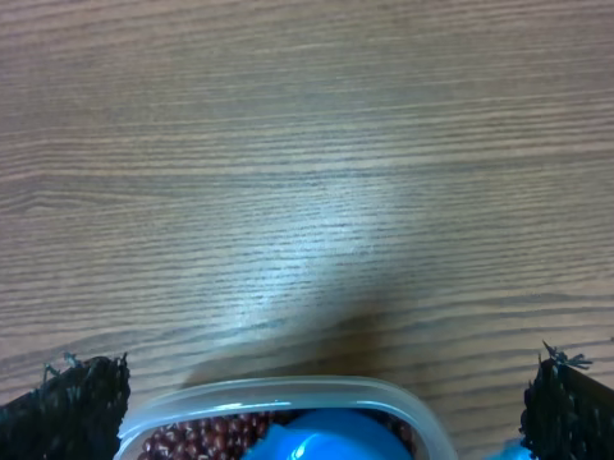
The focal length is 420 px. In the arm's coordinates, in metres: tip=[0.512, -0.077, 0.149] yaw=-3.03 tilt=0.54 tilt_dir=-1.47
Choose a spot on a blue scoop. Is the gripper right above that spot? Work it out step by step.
Blue scoop: pixel (331, 435)
Spot straight below the gripper: (332, 315)
Offset right in the image ~ 0.001 m
Offset up in the image ~ -0.040 m
Image right, in the arm's axes = (cos(yaw), sin(yaw)) = (cos(-3.03), sin(-3.03)) = (-0.994, -0.111)
Image up, in the arm's axes = (-sin(yaw), cos(yaw)) = (0.111, -0.994)
Move = offset right * image right + offset up * image up = 0.001 * (-0.994, -0.111) + (-0.040) * (0.111, -0.994) = (-0.005, 0.040) m
Target = tip + move = (0.512, -0.077) + (-0.005, 0.040) = (0.507, -0.037) m
Length of the move = sqrt((-0.005)**2 + 0.040**2) = 0.040 m
Lined up (within 0.02 m)? 0.040 >= 0.02, so no
